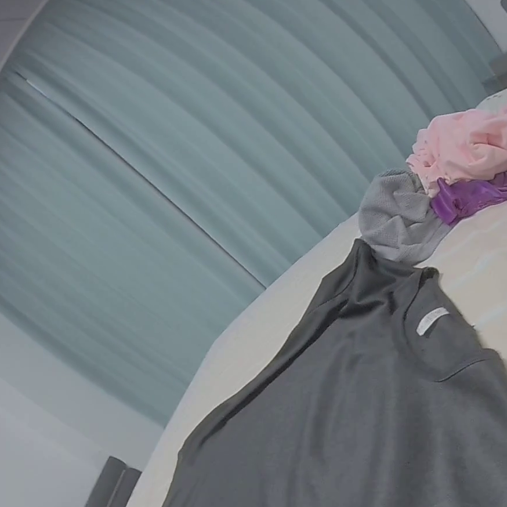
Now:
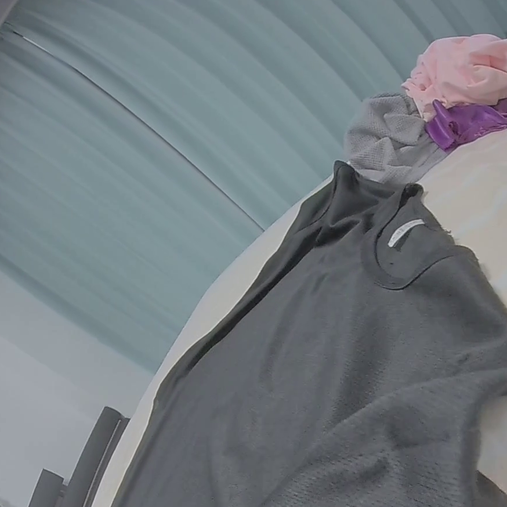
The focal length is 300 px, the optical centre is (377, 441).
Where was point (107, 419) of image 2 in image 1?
[111, 468]
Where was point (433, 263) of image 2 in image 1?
[468, 365]
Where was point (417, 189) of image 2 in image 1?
[434, 272]
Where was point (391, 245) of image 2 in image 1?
[421, 333]
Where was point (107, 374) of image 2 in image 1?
[112, 423]
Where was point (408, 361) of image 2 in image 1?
[456, 448]
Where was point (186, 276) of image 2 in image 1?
[192, 330]
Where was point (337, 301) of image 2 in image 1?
[377, 384]
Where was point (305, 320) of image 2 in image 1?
[346, 399]
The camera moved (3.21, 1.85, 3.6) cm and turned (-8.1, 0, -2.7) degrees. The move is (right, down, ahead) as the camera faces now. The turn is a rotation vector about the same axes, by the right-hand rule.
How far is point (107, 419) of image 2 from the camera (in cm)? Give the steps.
Same point in image 1: (111, 468)
Lens distortion: too large to triangulate
Depth ≈ 180.2 cm
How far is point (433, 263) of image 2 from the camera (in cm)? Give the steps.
Same point in image 1: (468, 365)
Lens distortion: too large to triangulate
Depth ≈ 15.1 cm
